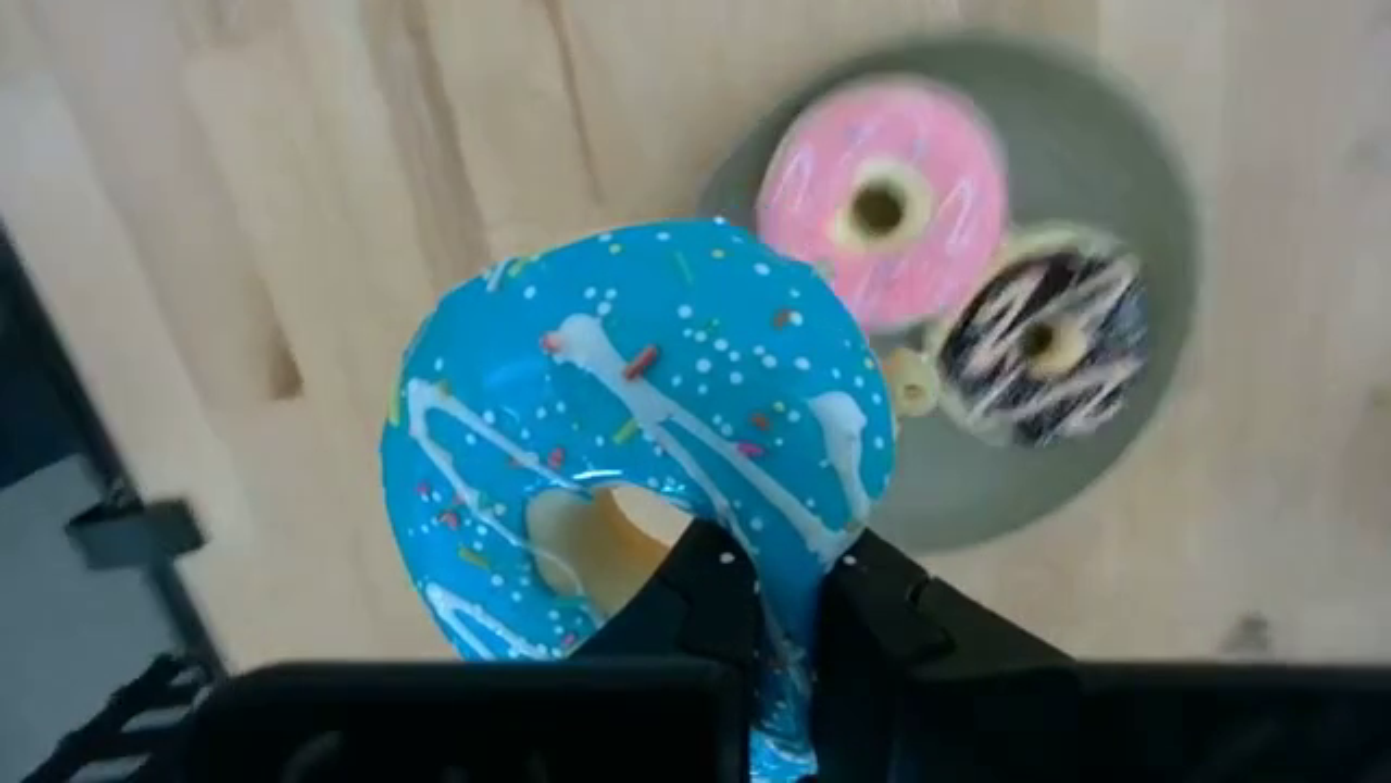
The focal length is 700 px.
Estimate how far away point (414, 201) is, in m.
0.273
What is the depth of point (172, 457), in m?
0.312
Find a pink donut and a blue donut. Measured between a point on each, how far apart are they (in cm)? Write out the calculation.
Pink donut: pixel (881, 196), depth ≈ 24.4 cm
Blue donut: pixel (648, 357), depth ≈ 8.6 cm
Gap in the image plane ≈ 9.5 cm
Depth gap = 24.4 − 8.6 = 15.8 cm
Straight-line distance = √(gap in the image plane² + depth gap²) = √(9.5² + 15.8²) = 18.4 cm
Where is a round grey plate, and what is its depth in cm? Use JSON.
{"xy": [1094, 172], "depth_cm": 26.7}
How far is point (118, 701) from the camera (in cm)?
36.2
